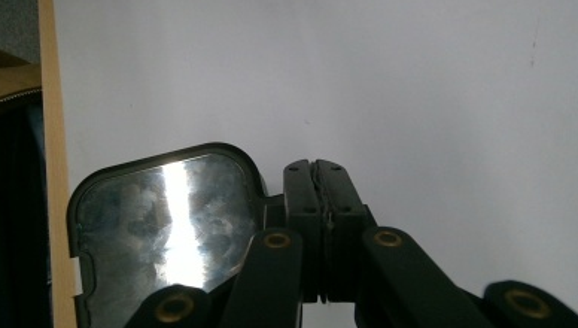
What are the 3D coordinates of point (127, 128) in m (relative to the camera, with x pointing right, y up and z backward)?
(-0.109, 0.024, -0.216)

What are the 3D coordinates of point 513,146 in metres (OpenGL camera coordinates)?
(0.145, 0.011, -0.210)

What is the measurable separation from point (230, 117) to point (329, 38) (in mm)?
89

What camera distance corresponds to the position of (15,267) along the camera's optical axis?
23.0cm

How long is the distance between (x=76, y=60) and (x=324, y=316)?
0.240m

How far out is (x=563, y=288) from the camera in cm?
19.4

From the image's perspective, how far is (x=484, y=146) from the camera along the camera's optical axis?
0.210 metres

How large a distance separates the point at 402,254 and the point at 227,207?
70 millimetres

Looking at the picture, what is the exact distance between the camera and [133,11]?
0.761 ft

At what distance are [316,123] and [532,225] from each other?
0.486 ft

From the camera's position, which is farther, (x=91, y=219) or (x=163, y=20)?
(x=163, y=20)

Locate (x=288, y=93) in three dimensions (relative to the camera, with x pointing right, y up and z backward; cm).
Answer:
(-0.1, 4.8, -21.9)

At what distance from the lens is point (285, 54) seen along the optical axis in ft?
0.736

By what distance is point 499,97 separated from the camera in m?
0.216

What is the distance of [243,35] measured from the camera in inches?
8.96

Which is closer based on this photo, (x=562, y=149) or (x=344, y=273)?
(x=344, y=273)

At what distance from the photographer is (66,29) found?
0.755 ft

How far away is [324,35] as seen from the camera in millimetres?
227

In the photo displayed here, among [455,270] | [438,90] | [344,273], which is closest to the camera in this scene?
[344,273]

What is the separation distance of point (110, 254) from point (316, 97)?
0.503 feet

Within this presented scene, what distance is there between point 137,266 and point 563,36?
29.3 cm

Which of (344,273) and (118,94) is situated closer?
(344,273)

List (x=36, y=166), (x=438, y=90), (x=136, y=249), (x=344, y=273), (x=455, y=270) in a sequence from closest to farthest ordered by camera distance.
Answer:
1. (x=344, y=273)
2. (x=136, y=249)
3. (x=455, y=270)
4. (x=438, y=90)
5. (x=36, y=166)
